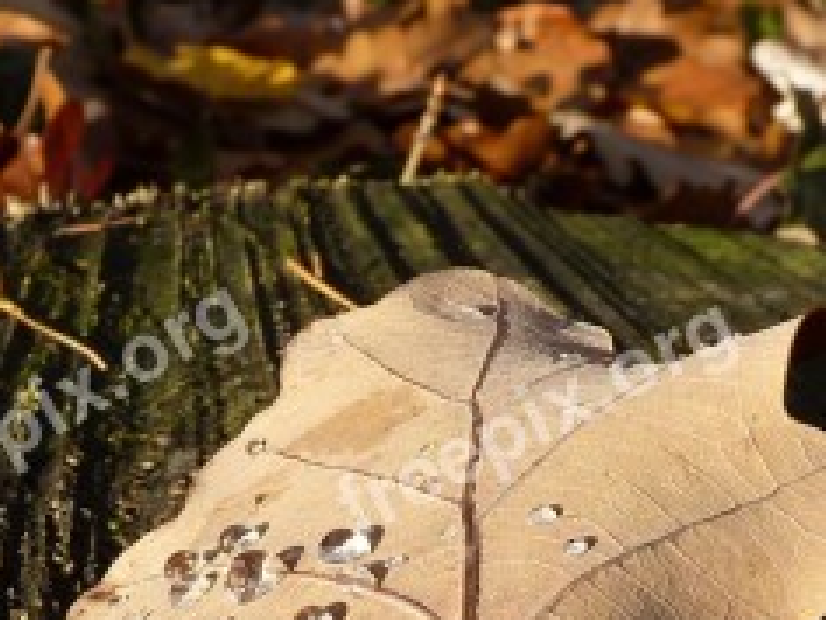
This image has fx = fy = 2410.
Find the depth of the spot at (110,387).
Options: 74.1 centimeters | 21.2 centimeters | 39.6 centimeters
39.6 centimeters
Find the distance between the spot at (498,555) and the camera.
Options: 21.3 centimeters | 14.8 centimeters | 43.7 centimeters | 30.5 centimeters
30.5 centimeters
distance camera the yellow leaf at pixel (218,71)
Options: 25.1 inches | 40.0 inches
25.1 inches
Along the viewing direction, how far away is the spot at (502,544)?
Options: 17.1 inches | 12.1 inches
12.1 inches
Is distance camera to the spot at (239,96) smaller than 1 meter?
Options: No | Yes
Yes
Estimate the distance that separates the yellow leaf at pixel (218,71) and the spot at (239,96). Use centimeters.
0.9 centimeters.
